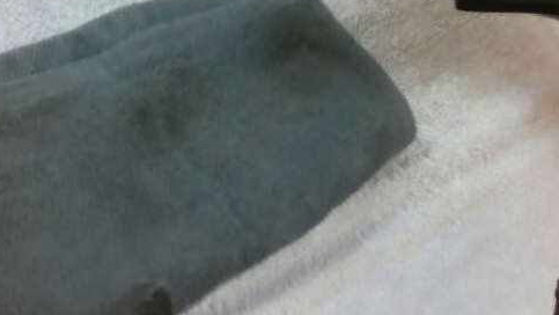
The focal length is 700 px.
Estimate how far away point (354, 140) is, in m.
0.414
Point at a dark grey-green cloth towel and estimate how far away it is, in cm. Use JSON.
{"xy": [166, 141], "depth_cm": 35.2}
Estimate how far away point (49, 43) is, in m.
0.337
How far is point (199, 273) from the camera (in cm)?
33.5
